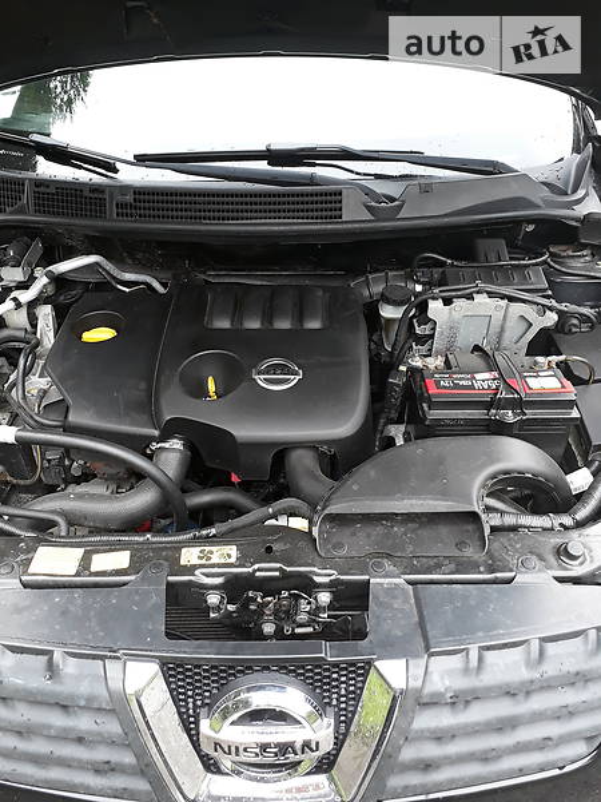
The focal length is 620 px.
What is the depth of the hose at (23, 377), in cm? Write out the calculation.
Opposite edges: (32, 339), (61, 429)
Physical size ≈ 16.7 cm
Size in the image = √((61 - 32)² + (429 - 339)²) = 95 px
Distance = focal length · physical size / size in the image = 620 · 16.7 / 95 = 109.0 cm
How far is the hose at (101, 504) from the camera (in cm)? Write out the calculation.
Opposite edges: (29, 508), (181, 441)
Physical size ≈ 25.6 cm
Size in the image = √((181 - 29)² + (508 - 441)²) = 166 px
Distance = focal length · physical size / size in the image = 620 · 25.6 / 166 = 95.6 cm
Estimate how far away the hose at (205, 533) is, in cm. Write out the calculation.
Opposite edges: (62, 541), (301, 500)
Physical size ≈ 30.6 cm
Size in the image = √((301 - 62)² + (541 - 500)²) = 242 px
Distance = focal length · physical size / size in the image = 620 · 30.6 / 242 = 78.4 cm
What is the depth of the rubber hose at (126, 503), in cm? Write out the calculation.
Opposite edges: (25, 506), (188, 449)
Physical size ≈ 26.7 cm
Size in the image = √((188 - 25)² + (506 - 449)²) = 173 px
Distance = focal length · physical size / size in the image = 620 · 26.7 / 173 = 95.7 cm
